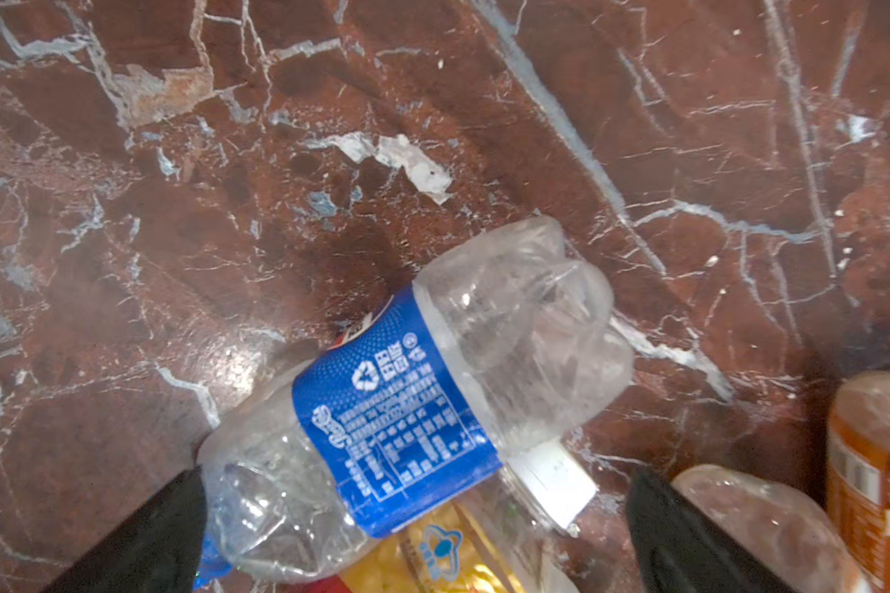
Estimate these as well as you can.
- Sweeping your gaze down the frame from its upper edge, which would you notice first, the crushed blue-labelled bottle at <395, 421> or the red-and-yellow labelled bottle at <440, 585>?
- The crushed blue-labelled bottle
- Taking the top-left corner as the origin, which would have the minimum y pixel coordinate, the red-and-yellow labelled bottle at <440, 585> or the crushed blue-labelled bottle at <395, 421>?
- The crushed blue-labelled bottle
